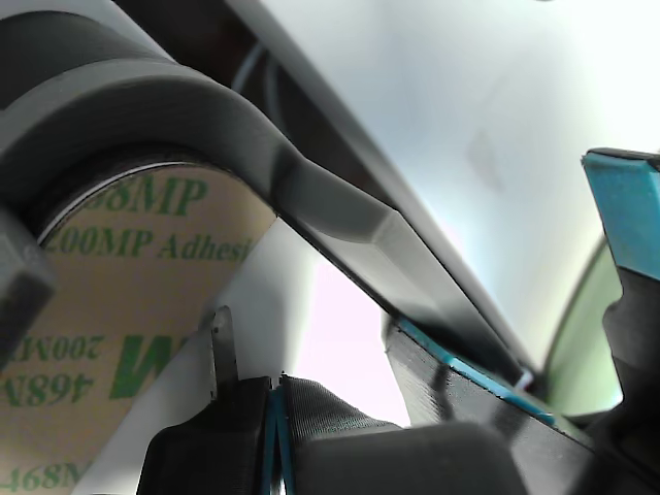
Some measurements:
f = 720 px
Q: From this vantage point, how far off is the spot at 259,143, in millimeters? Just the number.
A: 107
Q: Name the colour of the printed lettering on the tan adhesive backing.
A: Green
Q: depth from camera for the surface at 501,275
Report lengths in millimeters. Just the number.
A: 403
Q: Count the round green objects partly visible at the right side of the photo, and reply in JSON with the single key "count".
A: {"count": 1}
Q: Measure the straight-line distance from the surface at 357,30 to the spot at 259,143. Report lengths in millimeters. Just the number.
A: 153
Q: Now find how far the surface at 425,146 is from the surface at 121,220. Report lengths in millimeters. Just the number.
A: 227
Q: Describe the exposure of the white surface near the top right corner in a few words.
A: Very bright and overexposed
